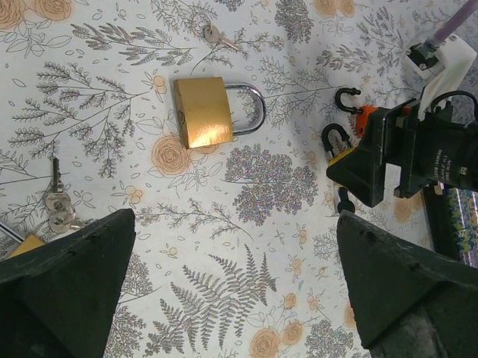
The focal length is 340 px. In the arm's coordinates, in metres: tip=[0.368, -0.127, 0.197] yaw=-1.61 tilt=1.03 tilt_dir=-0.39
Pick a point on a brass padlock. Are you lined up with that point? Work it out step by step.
Brass padlock: pixel (206, 112)
Going straight down, the gripper lands at: (133, 204)
Offset right in the image ≈ 0.062 m
Offset up in the image ≈ 0.088 m
Image right, in the arm's axes = (cos(yaw), sin(yaw)) = (cos(-1.61), sin(-1.61)) = (-0.039, -0.999)
Image up, in the arm's axes = (-sin(yaw), cos(yaw)) = (0.999, -0.039)
Move = offset right * image right + offset up * image up = 0.062 * (-0.039, -0.999) + 0.088 * (0.999, -0.039) = (0.085, -0.065) m
Target = tip + move = (0.368, -0.127) + (0.085, -0.065) = (0.453, -0.192) m
Distance to move = sqrt(0.085^2 + (-0.065)^2) = 0.107 m
Lined up (within 0.02 m)? 0.107 >= 0.02, so no
